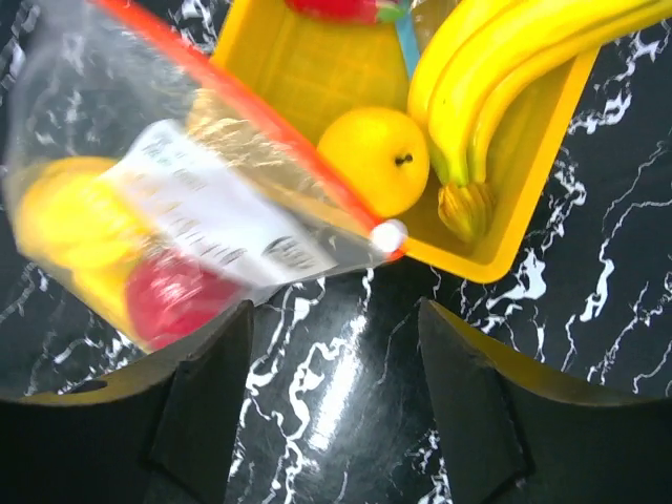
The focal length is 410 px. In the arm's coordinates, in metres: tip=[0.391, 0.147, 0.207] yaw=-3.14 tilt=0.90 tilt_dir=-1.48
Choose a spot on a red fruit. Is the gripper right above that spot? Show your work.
Red fruit: at (173, 296)
Going straight down, the gripper lands at: (363, 286)
Error right in the picture ≈ -0.109 m
Error up in the picture ≈ -0.002 m
Picture right, in the arm's axes = (cos(yaw), sin(yaw)) = (cos(-3.14), sin(-3.14)) = (-1.000, -0.002)
Picture up, in the arm's axes = (-sin(yaw), cos(yaw)) = (0.002, -1.000)
Move = error right * picture right + error up * picture up = -0.109 * (-1.000, -0.002) + (-0.002) * (0.002, -1.000) = (0.109, 0.002) m
Target = tip + move = (0.391, 0.147) + (0.109, 0.002) = (0.500, 0.149) m
Length of the move = sqrt(0.109^2 + 0.002^2) = 0.109 m
Lined up (within 0.02 m)? 0.109 >= 0.02, so no
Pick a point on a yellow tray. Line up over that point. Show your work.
Yellow tray: at (313, 68)
Going straight down, the gripper lands at: (363, 286)
Error right in the picture ≈ -0.040 m
Error up in the picture ≈ 0.182 m
Picture right, in the arm's axes = (cos(yaw), sin(yaw)) = (cos(-3.14), sin(-3.14)) = (-1.000, -0.002)
Picture up, in the arm's axes = (-sin(yaw), cos(yaw)) = (0.002, -1.000)
Move = error right * picture right + error up * picture up = -0.040 * (-1.000, -0.002) + 0.182 * (0.002, -1.000) = (0.040, -0.182) m
Target = tip + move = (0.391, 0.147) + (0.040, -0.182) = (0.431, -0.035) m
Length of the move = sqrt(0.040^2 + (-0.182)^2) = 0.186 m
Lined up already (within 0.02 m)? 0.186 >= 0.02, so no
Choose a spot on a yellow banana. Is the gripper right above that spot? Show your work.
Yellow banana: at (574, 42)
Going straight down, the gripper lands at: (363, 286)
Error right in the picture ≈ 0.130 m
Error up in the picture ≈ 0.147 m
Picture right, in the arm's axes = (cos(yaw), sin(yaw)) = (cos(-3.14), sin(-3.14)) = (-1.000, -0.002)
Picture up, in the arm's axes = (-sin(yaw), cos(yaw)) = (0.002, -1.000)
Move = error right * picture right + error up * picture up = 0.130 * (-1.000, -0.002) + 0.147 * (0.002, -1.000) = (-0.130, -0.147) m
Target = tip + move = (0.391, 0.147) + (-0.130, -0.147) = (0.261, 0.000) m
Length of the move = sqrt((-0.130)^2 + (-0.147)^2) = 0.196 m
Lined up (within 0.02 m)? 0.196 >= 0.02, so no
